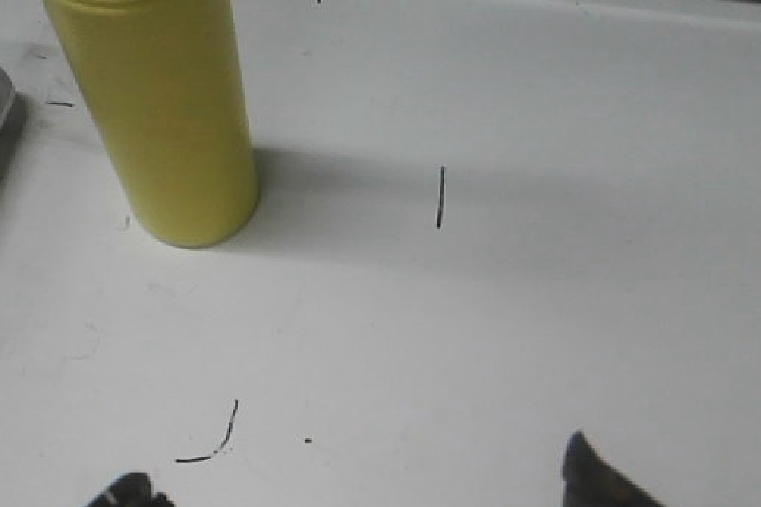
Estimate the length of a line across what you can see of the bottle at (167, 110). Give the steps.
Actual span ≈ 5.8 cm
Opposite edges: (94, 122), (243, 99)
Span in the image = √((243 - 94)² + (122 - 99)²) = 151 px
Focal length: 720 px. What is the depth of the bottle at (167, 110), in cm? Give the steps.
Depth = focal length × actual span / span in the image = 720 × 5.8 / 151 = 27.7 cm
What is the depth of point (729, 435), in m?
0.317
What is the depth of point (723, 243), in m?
0.361
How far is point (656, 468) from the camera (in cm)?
31.0
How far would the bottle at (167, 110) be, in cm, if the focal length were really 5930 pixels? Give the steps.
Depth = focal length × actual span / span in the image = 5930 × 5.8 / 151 = 227.8 cm
